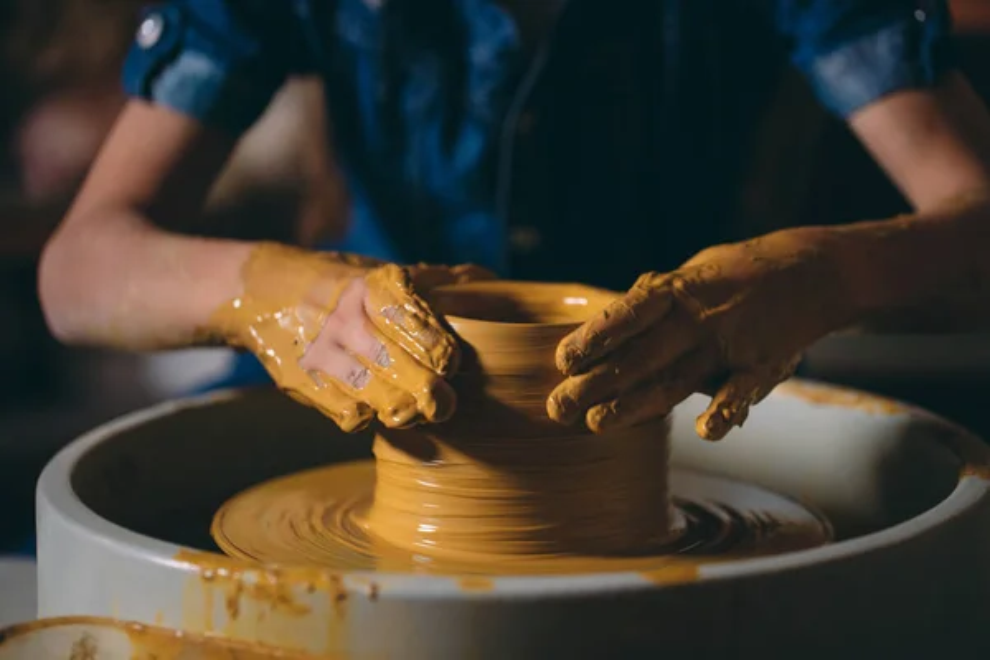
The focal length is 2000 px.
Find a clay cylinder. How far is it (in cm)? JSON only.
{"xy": [517, 447], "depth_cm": 86.5}
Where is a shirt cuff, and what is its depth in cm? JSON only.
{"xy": [883, 63], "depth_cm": 115.6}
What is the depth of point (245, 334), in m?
0.972
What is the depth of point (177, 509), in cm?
103.0
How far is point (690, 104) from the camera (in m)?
1.303
